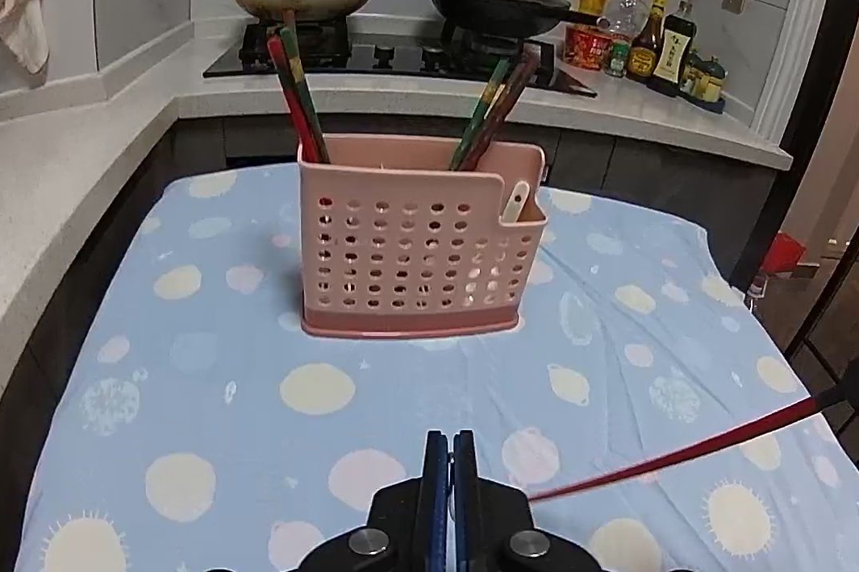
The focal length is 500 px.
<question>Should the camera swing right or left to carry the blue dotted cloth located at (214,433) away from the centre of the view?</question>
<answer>right</answer>
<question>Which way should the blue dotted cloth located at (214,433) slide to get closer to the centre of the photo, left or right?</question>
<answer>right</answer>
